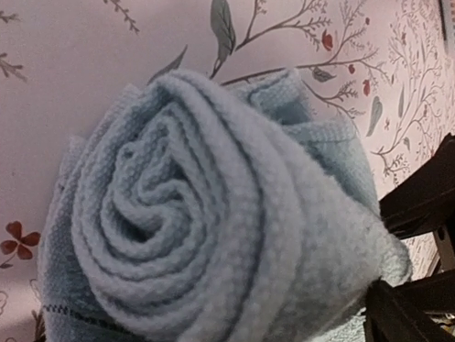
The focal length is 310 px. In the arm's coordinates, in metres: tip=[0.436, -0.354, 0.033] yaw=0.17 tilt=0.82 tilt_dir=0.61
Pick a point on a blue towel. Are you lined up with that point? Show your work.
Blue towel: pixel (216, 236)
Spot straight below the gripper: (248, 300)
Error right in the picture ≈ -0.022 m
Error up in the picture ≈ 0.035 m
Picture right, in the arm's axes = (cos(yaw), sin(yaw)) = (cos(0.17), sin(0.17)) = (0.986, 0.169)
Picture up, in the arm's axes = (-sin(yaw), cos(yaw)) = (-0.169, 0.986)
Move = error right × picture right + error up × picture up = -0.022 × (0.986, 0.169) + 0.035 × (-0.169, 0.986) = (-0.028, 0.031) m
New position = tip + move = (0.436, -0.354) + (-0.028, 0.031) = (0.408, -0.323) m
Distance to move = √((-0.028)² + 0.031²) = 0.042 m
Lined up (within 0.02 m)? 0.042 ≥ 0.02, so no
